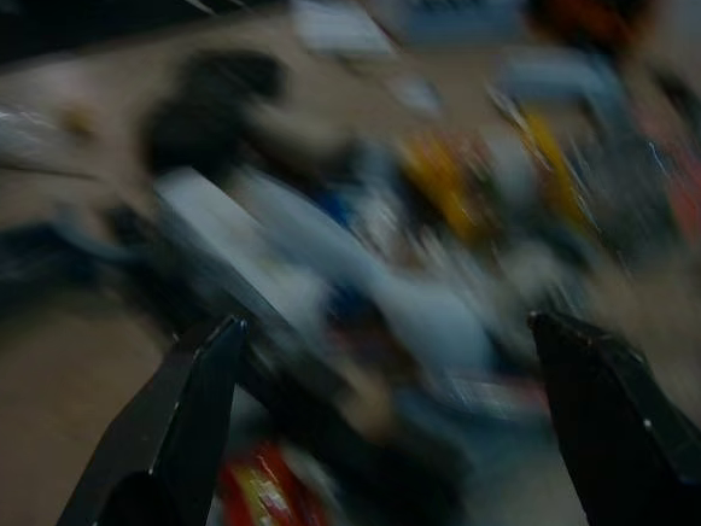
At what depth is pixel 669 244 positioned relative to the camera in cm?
34.3

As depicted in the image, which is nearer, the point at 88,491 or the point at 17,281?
the point at 88,491

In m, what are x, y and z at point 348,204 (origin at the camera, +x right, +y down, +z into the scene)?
(-0.002, -0.041, 0.343)

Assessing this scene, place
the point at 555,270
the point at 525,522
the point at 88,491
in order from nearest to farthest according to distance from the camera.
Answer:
the point at 88,491, the point at 525,522, the point at 555,270

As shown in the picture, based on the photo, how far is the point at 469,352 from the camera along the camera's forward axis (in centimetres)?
24.1

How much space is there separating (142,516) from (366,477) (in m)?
0.166

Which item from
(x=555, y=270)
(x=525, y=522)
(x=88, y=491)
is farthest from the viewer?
(x=555, y=270)

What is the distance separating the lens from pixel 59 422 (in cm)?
22.7

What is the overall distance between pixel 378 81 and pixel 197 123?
0.229m

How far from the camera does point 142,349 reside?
260mm

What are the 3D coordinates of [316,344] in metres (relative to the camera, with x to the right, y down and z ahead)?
(-0.017, 0.040, 0.245)

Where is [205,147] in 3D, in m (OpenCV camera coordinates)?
(-0.105, -0.084, 0.358)

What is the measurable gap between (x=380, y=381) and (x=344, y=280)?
56 mm

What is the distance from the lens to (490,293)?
0.290 meters

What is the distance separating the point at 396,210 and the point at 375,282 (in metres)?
0.099

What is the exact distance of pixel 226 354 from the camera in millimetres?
97

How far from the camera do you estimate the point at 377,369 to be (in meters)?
0.261

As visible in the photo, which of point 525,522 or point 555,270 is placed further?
point 555,270

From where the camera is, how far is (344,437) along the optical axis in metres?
0.224

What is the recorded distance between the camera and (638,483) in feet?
0.225

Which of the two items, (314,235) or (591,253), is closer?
(314,235)

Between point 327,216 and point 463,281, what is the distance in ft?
0.308

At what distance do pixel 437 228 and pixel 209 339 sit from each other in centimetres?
26.1
